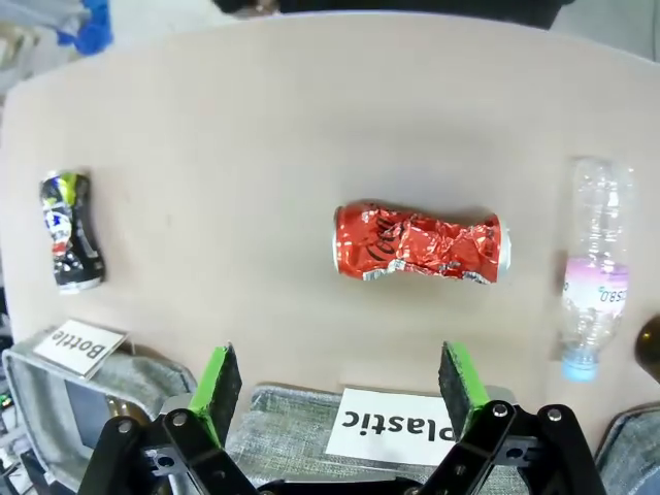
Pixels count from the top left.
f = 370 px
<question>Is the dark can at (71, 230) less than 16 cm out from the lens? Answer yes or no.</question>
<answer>no</answer>
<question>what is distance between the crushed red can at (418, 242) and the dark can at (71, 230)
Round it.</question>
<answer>Close to 35 cm.</answer>
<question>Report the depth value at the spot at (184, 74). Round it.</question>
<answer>Maybe 32 cm.</answer>
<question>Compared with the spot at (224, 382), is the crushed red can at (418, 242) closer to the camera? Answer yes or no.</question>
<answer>no</answer>
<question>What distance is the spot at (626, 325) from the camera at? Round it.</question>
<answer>Looks like 26 cm.</answer>
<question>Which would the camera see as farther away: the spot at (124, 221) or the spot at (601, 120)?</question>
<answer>It's the spot at (124, 221).</answer>
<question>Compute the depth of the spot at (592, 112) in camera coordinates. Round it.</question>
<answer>The camera is 24 cm from the spot at (592, 112).</answer>
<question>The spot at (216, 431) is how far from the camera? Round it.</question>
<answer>Its depth is about 10 cm.</answer>
